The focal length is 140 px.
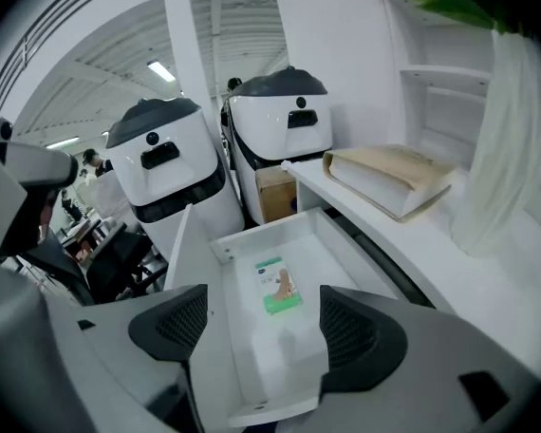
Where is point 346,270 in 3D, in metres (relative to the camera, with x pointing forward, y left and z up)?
(0.287, -0.169, -0.118)

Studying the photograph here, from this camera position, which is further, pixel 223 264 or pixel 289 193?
pixel 289 193

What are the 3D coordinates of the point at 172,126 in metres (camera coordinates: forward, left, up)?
(0.455, 0.397, 0.366)

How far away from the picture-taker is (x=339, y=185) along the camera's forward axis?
0.710 feet

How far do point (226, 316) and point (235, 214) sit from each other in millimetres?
658

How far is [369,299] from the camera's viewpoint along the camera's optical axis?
5.2cm

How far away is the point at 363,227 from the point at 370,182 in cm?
6.0

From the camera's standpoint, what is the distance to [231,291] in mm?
302

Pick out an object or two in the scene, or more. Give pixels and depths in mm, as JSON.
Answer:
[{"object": "packet", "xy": [277, 286], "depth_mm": 289}]

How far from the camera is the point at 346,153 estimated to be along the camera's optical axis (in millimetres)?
207

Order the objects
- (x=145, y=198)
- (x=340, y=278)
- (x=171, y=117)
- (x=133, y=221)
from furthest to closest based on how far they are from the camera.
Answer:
1. (x=133, y=221)
2. (x=145, y=198)
3. (x=171, y=117)
4. (x=340, y=278)

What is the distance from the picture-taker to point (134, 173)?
0.452 meters

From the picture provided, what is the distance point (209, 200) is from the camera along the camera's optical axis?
67.9 cm

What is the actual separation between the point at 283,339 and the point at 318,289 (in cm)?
12.1

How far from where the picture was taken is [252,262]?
1.162 feet

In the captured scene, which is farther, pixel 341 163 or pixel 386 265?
pixel 386 265

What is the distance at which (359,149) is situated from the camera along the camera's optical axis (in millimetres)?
220

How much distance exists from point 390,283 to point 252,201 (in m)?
0.793
